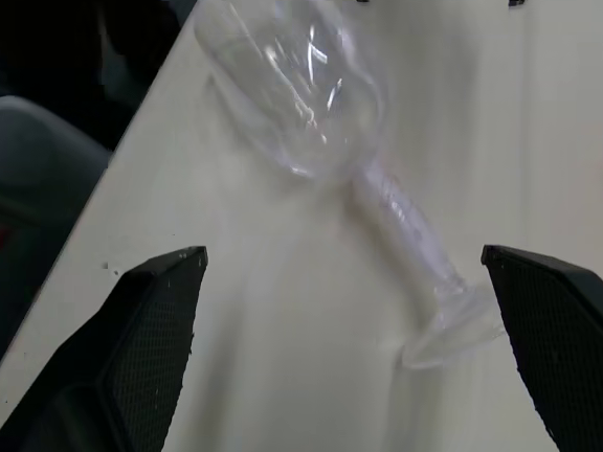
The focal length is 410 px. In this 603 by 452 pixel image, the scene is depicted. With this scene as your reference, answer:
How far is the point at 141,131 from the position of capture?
20.4cm

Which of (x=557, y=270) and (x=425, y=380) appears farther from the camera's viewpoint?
(x=425, y=380)

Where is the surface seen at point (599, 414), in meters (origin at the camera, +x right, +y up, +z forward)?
(0.046, -0.029, 0.063)

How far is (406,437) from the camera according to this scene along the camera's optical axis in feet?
0.600

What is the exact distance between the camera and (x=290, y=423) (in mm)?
175

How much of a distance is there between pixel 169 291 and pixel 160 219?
0.121 metres

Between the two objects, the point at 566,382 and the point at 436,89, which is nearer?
the point at 566,382

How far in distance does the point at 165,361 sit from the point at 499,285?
0.075 m

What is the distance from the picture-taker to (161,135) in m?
0.205

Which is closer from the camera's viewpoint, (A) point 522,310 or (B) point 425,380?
(A) point 522,310

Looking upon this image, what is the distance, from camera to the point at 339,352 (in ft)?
0.618

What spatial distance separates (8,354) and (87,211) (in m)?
0.065

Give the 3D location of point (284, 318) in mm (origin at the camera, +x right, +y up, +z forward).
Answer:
(-8, -42, 188)

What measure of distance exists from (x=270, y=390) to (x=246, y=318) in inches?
1.27

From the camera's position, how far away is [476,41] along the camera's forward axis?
27.0 centimetres

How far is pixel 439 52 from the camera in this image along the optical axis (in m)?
0.260

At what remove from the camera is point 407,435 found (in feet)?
0.600
